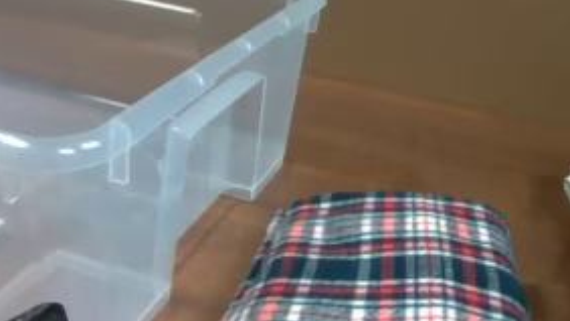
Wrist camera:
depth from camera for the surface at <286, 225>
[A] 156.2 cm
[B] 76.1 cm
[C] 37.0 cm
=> [C] 37.0 cm
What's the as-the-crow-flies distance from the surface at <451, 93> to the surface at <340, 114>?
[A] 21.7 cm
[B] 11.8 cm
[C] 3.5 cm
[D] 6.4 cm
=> [B] 11.8 cm
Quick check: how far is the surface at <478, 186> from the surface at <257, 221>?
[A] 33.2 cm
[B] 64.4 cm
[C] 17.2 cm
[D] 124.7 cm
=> [C] 17.2 cm
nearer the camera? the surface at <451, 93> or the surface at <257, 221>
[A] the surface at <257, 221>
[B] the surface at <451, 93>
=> [A] the surface at <257, 221>
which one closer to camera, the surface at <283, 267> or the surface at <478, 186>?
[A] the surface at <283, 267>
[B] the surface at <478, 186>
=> [A] the surface at <283, 267>
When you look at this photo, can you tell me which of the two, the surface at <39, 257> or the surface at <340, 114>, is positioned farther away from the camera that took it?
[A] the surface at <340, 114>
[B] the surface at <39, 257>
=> [A] the surface at <340, 114>
